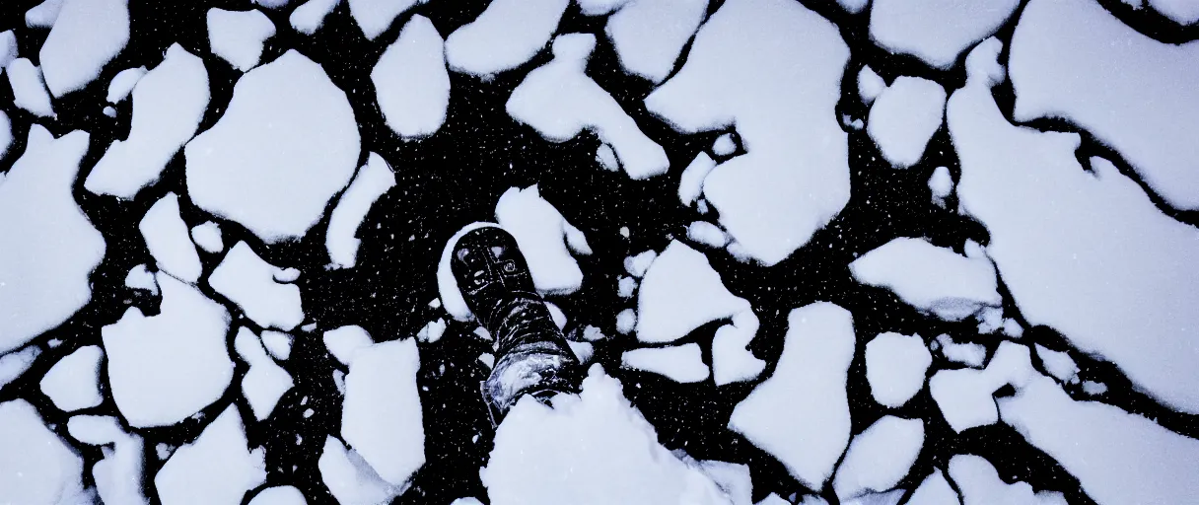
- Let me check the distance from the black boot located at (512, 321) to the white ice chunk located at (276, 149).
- 0.53 m
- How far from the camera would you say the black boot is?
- 1.17 m
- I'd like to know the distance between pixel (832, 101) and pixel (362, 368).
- 0.97 m
